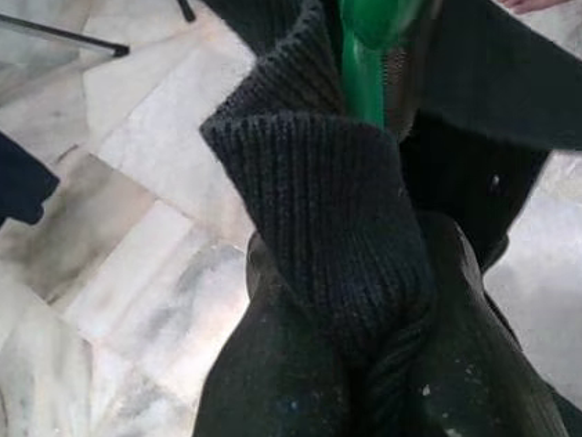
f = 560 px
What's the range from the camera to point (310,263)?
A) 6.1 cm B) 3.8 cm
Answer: A) 6.1 cm
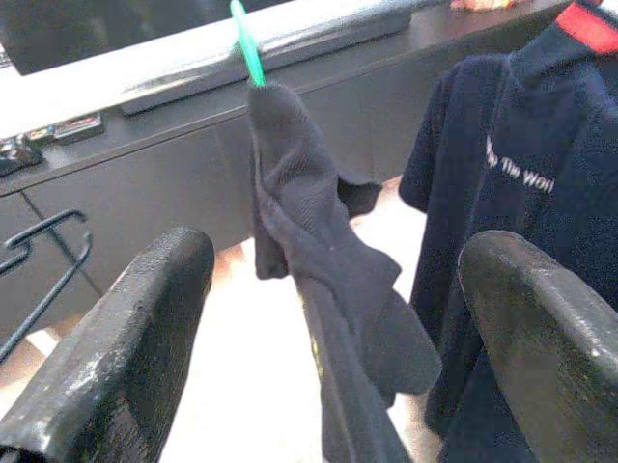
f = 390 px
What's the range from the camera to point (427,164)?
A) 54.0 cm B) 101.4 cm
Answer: A) 54.0 cm
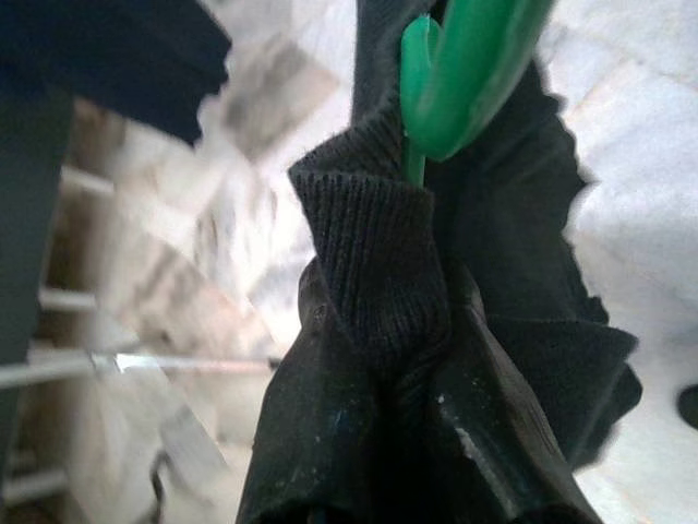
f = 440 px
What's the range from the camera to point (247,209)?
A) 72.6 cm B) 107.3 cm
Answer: B) 107.3 cm
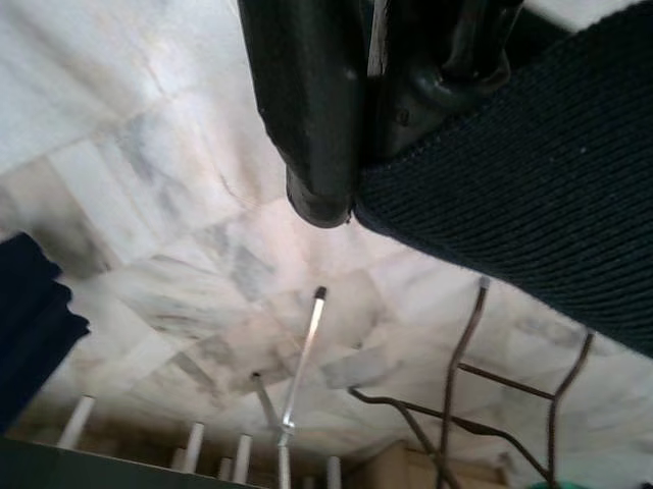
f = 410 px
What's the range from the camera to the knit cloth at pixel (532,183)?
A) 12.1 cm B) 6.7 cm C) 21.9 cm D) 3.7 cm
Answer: B) 6.7 cm
